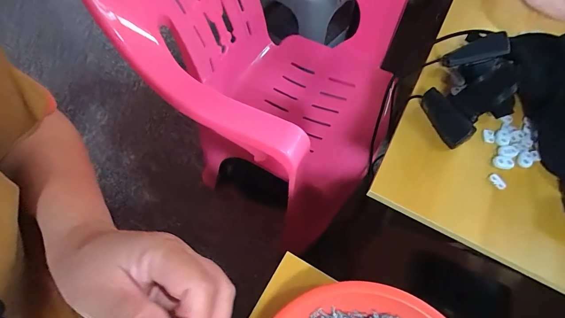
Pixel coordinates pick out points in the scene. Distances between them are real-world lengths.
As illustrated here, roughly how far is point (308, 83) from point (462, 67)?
403 mm

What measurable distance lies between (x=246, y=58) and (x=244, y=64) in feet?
0.057

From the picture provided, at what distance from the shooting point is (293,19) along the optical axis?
104.9cm

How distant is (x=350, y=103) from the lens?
716mm

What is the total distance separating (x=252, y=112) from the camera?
0.443 metres

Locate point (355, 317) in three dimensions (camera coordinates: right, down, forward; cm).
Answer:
(6.1, 13.3, 26.5)

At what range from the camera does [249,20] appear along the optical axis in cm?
71.9

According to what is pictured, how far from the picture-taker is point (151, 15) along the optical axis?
51.6 centimetres

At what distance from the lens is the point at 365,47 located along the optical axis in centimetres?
74.3

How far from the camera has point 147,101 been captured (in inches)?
44.81

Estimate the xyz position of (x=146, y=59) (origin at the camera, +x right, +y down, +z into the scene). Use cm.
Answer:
(-19.6, -14.4, 45.5)

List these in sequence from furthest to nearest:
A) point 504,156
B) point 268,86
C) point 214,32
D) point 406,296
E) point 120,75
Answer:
point 120,75
point 268,86
point 214,32
point 504,156
point 406,296

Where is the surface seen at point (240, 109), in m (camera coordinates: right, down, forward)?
(-0.059, -0.071, 0.447)

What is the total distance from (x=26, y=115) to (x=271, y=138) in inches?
9.88

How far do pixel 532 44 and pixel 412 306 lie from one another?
367 mm

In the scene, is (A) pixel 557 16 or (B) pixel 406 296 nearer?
(B) pixel 406 296

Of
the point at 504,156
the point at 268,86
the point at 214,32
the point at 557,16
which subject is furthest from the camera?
the point at 268,86

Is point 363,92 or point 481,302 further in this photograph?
point 363,92

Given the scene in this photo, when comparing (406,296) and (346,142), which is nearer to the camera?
(406,296)

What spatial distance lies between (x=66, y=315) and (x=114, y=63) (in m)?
1.068

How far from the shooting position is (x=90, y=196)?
0.882ft

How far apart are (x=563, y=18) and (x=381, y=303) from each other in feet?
1.866

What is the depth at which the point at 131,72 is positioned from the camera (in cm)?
113.7
